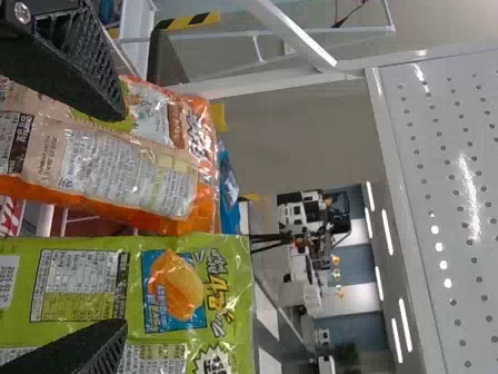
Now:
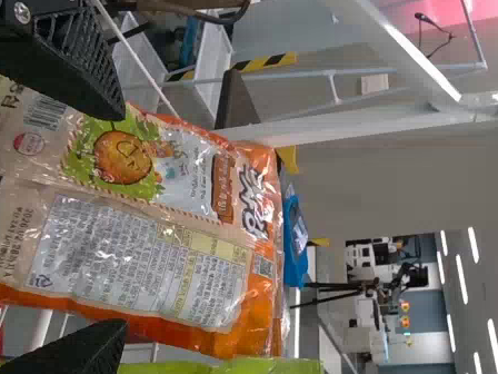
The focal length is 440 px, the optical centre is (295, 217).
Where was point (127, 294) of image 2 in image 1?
[120, 192]
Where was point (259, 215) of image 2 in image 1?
[201, 145]
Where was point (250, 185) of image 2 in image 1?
[194, 125]
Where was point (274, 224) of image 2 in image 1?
[211, 151]
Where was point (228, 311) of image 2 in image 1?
[185, 205]
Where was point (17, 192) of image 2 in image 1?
[46, 126]
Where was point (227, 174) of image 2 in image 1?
[177, 116]
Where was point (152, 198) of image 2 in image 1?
[131, 131]
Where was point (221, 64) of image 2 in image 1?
[145, 22]
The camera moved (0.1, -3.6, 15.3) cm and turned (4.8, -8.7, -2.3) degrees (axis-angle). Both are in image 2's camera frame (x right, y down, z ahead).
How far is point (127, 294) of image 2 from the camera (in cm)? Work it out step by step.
In image 1: (120, 192)
Lens distortion: small
Corrected for the turn = (120, 192) rotated by (-4.8, 8.7, 2.3) degrees = (194, 224)
Parallax in y = 224 - 294 = -70 px
Pixels from centre = 224 - 217 = 7 px
Depth = (focal length * move down - pixels from centre * move ahead) / parallax = (440 * (-3.6) - 7 * 15.3) / (-70) = (-1584 - 107.1) / (-70) = -1691.1 / (-70) = 24.2 cm
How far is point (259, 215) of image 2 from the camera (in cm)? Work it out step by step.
In image 1: (201, 145)
Lens distortion: small
Corrected for the turn = (201, 145) rotated by (-4.8, 8.7, 2.3) degrees = (272, 181)
Parallax in y = 181 - 215 = -34 px
Pixels from centre = 181 - 217 = -36 px
Depth = (focal length * move down - pixels from centre * move ahead) / parallax = (440 * (-3.6) - (-36) * 15.3) / (-34) = (-1584 - (-550.8)) / (-34) = -1033.2 / (-34) = 30.4 cm
